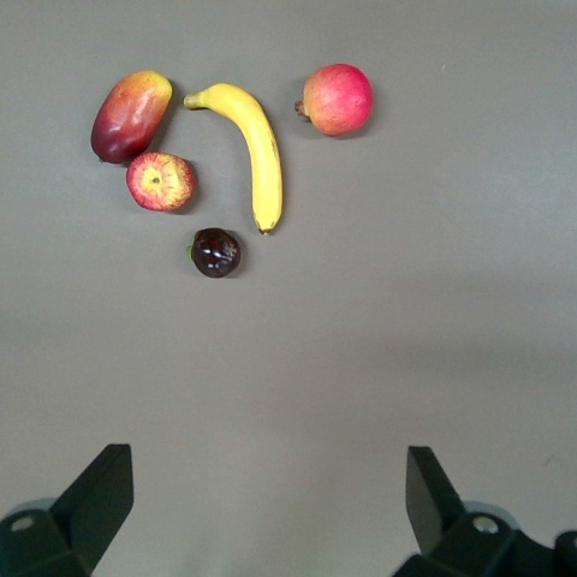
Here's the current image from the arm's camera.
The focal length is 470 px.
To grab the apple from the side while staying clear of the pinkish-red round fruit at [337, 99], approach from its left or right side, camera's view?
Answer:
left
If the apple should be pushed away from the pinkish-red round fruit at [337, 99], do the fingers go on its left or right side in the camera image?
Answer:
right
